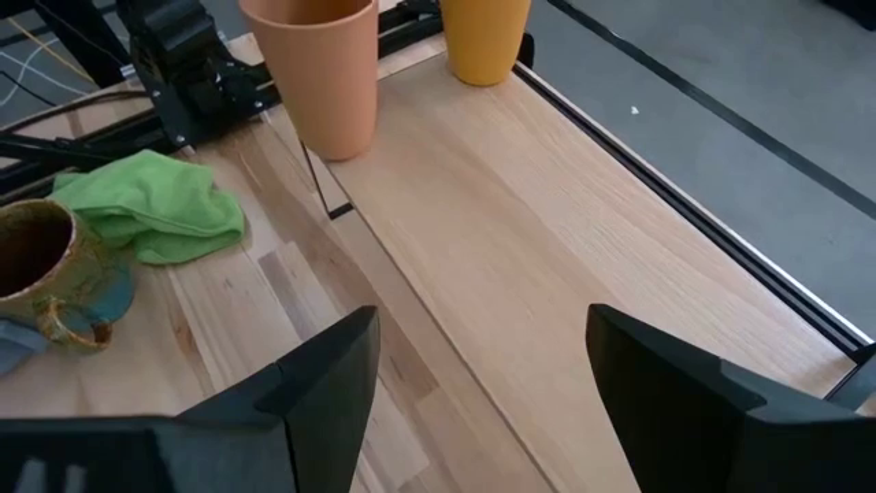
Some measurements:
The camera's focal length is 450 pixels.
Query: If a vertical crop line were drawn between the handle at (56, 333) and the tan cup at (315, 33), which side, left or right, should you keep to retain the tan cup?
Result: Right
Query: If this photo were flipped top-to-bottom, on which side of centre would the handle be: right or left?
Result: Left
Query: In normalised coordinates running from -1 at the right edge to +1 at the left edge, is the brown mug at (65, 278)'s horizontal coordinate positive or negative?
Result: Positive
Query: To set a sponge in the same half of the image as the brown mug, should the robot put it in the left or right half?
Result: Left
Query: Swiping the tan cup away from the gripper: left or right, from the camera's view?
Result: Left
